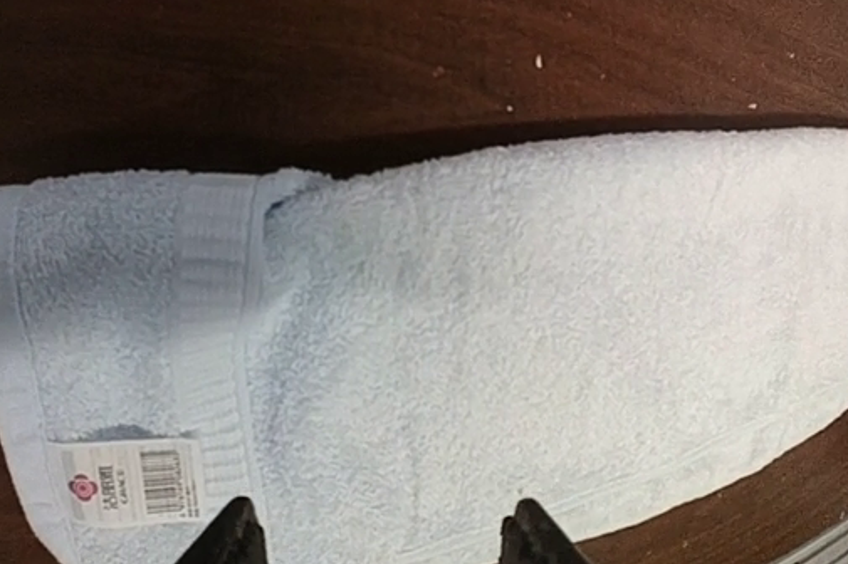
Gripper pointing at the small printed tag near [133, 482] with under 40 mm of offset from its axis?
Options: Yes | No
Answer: No
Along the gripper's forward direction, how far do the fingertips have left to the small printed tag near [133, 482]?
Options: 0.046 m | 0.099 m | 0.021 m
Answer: 0.046 m
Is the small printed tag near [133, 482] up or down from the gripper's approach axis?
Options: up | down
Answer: down
